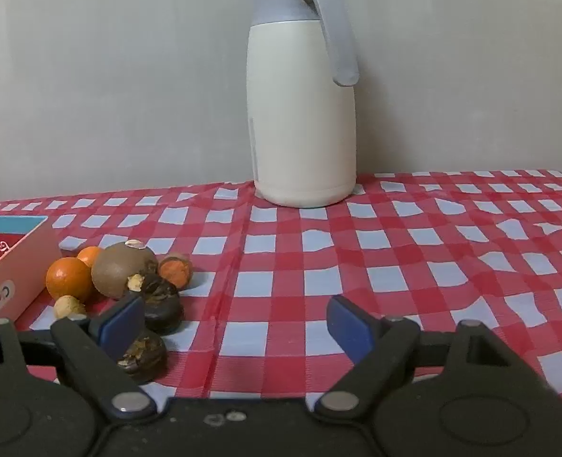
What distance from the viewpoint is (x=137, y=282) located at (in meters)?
0.237

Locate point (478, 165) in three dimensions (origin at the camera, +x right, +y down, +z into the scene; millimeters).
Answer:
(325, -98, 507)

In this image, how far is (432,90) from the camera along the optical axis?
462 millimetres

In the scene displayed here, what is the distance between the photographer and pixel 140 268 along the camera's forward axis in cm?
25.6

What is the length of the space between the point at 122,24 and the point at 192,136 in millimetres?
211

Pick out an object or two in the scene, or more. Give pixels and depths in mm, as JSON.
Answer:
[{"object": "red checked cloth", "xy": [436, 256], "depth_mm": 302}]

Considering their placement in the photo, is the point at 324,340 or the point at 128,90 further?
the point at 128,90

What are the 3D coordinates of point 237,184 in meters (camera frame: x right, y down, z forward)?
(-0.059, -0.061, 0.484)

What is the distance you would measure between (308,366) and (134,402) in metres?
0.169

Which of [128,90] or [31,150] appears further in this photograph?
[31,150]

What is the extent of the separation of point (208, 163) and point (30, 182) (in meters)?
0.362

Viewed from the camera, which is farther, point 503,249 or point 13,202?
point 13,202

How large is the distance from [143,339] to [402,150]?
0.445 meters

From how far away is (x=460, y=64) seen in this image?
44.1 centimetres

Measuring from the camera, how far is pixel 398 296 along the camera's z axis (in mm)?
260

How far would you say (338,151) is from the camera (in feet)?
1.270

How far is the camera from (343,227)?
362 millimetres

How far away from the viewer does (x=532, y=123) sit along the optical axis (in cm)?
47.0
